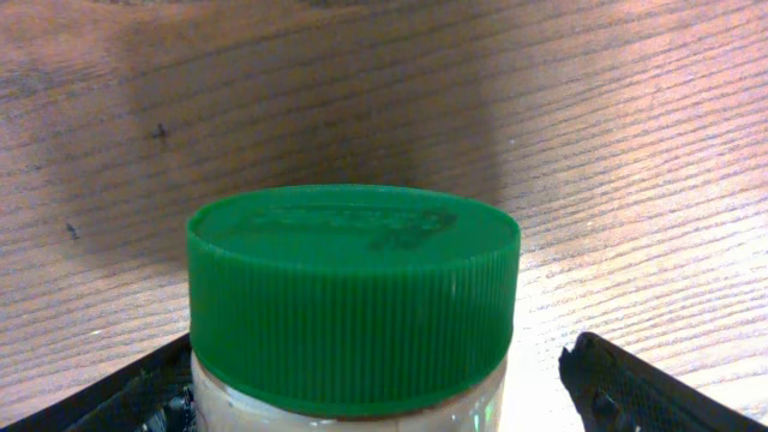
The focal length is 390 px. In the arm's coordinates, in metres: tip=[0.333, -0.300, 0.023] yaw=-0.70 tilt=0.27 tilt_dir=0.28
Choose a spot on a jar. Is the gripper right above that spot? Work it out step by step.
Jar: pixel (360, 406)
Going straight down, the gripper lands at: (369, 298)
Gap right in the image ≈ -0.008 m
Gap up in the image ≈ 0.013 m, ignoring height (the point only appears below the landing spot because of the viewpoint)
Image right, in the arm's axes = (cos(yaw), sin(yaw)) = (cos(-0.70), sin(-0.70)) = (0.765, -0.644)
Image up, in the arm's axes = (-sin(yaw), cos(yaw)) = (0.644, 0.765)
Move = gap right × image right + gap up × image up = -0.008 × (0.765, -0.644) + 0.013 × (0.644, 0.765) = (0.002, 0.015) m
Target = tip + move = (0.333, -0.300) + (0.002, 0.015) = (0.335, -0.285) m
Distance to move = √(0.002² + 0.015²) = 0.015 m
Lined up (within 0.02 m)? 0.015 < 0.02, so yes
